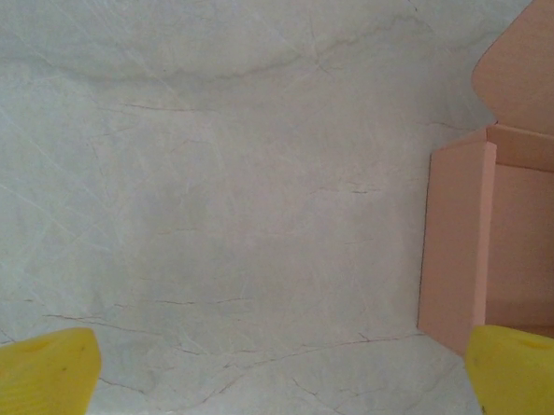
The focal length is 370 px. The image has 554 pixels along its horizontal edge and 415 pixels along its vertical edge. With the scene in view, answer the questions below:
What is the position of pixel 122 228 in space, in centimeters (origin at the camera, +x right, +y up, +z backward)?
(-6.9, -0.9, -16.4)

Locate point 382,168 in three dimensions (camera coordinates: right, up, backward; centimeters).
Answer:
(5.8, 2.1, -20.0)

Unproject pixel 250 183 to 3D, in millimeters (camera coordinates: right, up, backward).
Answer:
(-13, 12, -180)

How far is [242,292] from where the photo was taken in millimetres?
179

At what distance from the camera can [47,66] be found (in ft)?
0.51

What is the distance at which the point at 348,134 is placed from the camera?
194 millimetres

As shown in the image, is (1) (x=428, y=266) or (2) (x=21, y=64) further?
(1) (x=428, y=266)

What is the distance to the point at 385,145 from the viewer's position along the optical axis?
200 mm

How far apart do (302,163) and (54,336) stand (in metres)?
0.13

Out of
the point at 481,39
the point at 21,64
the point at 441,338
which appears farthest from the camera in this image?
the point at 481,39

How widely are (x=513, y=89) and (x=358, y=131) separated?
0.235 feet

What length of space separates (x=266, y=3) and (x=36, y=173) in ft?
0.44

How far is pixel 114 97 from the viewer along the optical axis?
164mm

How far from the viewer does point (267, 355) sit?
0.596 feet

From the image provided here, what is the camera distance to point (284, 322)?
0.18m

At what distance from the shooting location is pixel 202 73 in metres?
0.17

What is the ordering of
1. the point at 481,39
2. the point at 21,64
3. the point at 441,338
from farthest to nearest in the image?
the point at 481,39 > the point at 441,338 > the point at 21,64

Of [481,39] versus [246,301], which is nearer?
[246,301]

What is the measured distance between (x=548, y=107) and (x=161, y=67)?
0.17 meters

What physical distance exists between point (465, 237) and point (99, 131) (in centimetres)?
17.4

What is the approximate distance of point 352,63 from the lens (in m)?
0.20

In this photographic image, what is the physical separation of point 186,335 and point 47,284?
64 mm

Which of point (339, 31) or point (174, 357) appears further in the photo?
point (339, 31)
